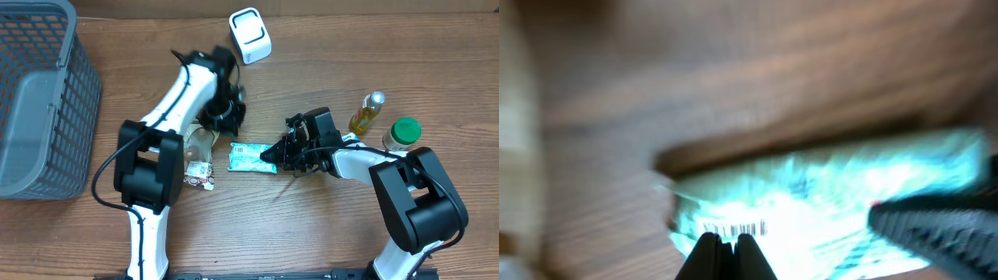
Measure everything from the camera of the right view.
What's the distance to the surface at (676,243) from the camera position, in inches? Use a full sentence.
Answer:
The surface at (676,243) lies at roughly 6.2 in from the camera.
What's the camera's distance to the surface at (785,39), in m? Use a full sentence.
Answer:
The surface at (785,39) sits 0.122 m from the camera.
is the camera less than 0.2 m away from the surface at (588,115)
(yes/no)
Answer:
Yes.
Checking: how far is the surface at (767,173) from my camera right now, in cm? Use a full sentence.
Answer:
The camera is separated from the surface at (767,173) by 13.8 cm.
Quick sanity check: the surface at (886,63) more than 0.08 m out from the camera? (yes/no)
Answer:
Yes.
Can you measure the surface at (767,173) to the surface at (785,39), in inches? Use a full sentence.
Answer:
The vector from the surface at (767,173) to the surface at (785,39) has a length of 1.9 in.
